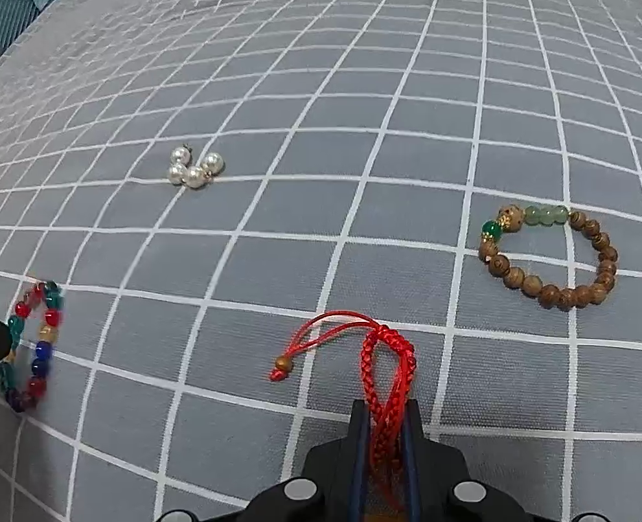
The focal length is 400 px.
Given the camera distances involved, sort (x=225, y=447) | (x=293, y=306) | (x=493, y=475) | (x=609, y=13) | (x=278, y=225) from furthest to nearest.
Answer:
(x=609, y=13)
(x=278, y=225)
(x=293, y=306)
(x=225, y=447)
(x=493, y=475)

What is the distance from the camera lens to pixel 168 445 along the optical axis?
0.440 ft

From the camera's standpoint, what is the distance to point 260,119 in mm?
233

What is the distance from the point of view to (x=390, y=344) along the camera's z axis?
13.7 centimetres

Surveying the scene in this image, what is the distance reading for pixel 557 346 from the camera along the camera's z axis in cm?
12.8

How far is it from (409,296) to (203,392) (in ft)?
0.288

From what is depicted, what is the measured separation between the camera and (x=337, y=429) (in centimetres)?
12.7

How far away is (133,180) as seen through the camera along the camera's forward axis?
22.5cm

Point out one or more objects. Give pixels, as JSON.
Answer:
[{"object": "red cord bracelet", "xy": [385, 374]}, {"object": "wooden bracelet", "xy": [550, 265]}]

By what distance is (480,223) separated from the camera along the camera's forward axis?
0.538 feet

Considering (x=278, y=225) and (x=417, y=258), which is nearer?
(x=417, y=258)

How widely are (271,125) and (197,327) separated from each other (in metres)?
0.128

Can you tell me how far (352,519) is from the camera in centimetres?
6.2

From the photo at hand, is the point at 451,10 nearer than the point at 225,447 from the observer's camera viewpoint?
No

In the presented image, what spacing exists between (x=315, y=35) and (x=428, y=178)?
198 mm

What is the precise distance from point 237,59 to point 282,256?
0.213 m

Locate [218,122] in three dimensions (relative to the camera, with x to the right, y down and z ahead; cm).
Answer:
(-6.7, -8.9, 24.0)

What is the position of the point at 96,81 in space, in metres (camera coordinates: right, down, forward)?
(-0.246, -0.197, 0.347)
